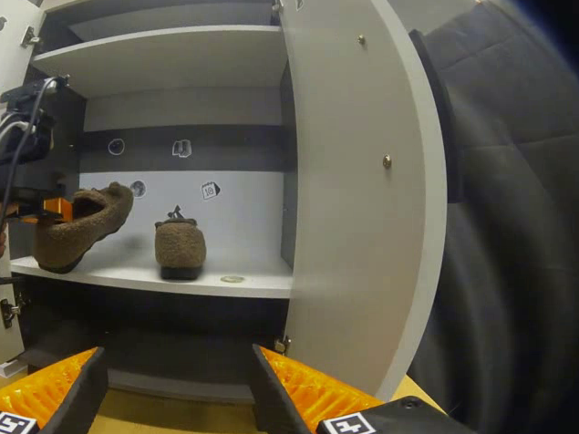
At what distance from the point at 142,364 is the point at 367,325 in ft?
1.358

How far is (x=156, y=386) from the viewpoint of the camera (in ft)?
1.106

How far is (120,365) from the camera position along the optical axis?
36.8 centimetres

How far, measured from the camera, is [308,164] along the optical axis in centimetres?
34.7

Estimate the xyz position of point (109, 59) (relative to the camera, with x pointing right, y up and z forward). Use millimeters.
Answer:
(-303, 358, 403)

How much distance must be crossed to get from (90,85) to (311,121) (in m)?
0.537

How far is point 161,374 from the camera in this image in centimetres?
37.6

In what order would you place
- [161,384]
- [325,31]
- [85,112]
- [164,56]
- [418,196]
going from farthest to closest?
1. [85,112]
2. [164,56]
3. [161,384]
4. [325,31]
5. [418,196]

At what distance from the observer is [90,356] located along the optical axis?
0.104 metres

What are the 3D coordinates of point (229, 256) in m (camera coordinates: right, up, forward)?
(-0.128, -0.097, 0.612)

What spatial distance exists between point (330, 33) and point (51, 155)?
0.578 meters

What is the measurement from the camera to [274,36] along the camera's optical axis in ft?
1.367

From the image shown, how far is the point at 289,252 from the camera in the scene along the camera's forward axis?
0.550m

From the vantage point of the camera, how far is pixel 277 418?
9.1 cm

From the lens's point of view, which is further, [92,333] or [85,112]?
[85,112]

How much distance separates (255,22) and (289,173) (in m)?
0.414

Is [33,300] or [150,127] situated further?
[150,127]

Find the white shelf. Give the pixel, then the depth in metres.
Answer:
(143, 273), 0.396 metres
